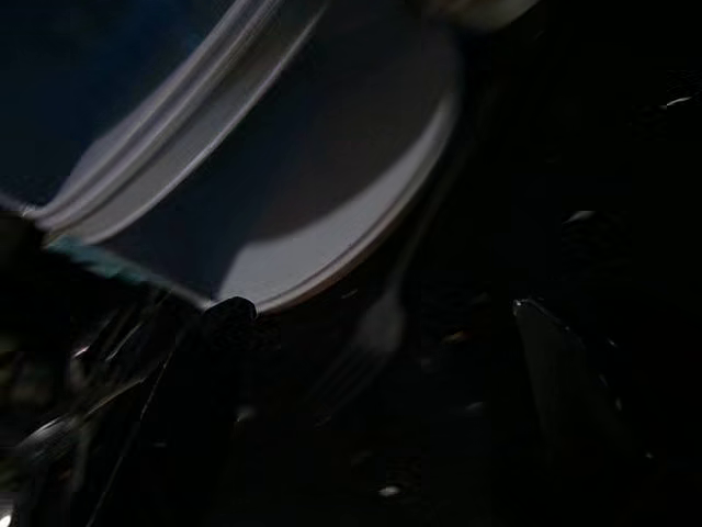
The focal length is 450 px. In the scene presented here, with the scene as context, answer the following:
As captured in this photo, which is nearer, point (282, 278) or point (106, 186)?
point (106, 186)

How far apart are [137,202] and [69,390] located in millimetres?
347

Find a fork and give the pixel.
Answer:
(362, 357)

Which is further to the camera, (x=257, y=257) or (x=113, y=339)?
(x=113, y=339)

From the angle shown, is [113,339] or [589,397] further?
[113,339]

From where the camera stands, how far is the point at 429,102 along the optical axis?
0.254 meters

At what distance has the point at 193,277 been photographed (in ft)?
1.042

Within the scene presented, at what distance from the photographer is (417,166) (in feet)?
0.798

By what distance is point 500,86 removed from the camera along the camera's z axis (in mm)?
248

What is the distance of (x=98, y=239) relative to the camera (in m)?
0.234

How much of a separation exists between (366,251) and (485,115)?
0.326ft

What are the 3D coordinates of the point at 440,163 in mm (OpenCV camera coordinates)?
(48, -54, 246)

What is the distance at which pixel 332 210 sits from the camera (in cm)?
28.4

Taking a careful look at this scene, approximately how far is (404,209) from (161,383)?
7.45 inches

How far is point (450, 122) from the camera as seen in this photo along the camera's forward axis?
0.782 feet

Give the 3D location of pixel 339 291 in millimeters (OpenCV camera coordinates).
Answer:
(-8, 17, 256)

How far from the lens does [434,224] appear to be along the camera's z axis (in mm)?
230

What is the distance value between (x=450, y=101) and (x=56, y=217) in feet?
0.695
